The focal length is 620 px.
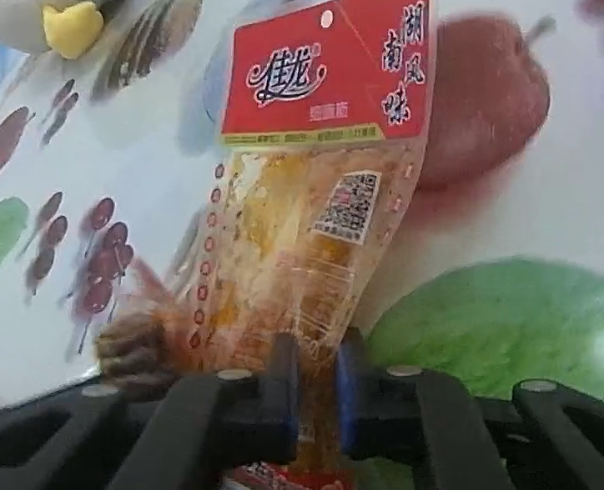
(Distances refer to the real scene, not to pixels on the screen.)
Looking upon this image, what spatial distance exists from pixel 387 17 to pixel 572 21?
93 mm

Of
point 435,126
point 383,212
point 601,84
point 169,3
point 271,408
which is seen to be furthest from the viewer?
point 169,3

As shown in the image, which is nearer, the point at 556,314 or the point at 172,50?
the point at 556,314

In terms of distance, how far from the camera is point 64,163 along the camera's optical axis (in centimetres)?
37.1

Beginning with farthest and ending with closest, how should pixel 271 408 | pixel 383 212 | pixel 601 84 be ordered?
pixel 601 84, pixel 383 212, pixel 271 408

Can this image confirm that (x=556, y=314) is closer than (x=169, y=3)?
Yes

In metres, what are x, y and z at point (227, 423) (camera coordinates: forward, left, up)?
(0.090, 0.011, -0.027)

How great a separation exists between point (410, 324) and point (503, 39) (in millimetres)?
112

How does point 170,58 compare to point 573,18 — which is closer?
point 573,18

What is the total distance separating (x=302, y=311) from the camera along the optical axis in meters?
0.145

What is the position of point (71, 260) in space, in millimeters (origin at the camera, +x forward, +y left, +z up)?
(306, 119, -9)

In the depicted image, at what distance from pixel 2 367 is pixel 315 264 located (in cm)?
22.8

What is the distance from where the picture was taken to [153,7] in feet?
1.388

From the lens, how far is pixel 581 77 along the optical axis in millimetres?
182

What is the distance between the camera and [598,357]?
0.460 feet

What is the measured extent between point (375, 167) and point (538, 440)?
0.267ft

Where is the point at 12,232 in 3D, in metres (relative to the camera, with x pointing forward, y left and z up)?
(0.366, 0.185, 0.005)

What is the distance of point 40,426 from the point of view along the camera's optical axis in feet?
0.263

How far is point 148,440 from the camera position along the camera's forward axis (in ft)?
0.249

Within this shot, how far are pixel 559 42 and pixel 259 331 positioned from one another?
0.142m

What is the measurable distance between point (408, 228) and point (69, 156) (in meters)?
0.259

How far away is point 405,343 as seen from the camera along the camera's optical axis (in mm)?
175

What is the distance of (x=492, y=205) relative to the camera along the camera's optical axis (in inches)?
7.11
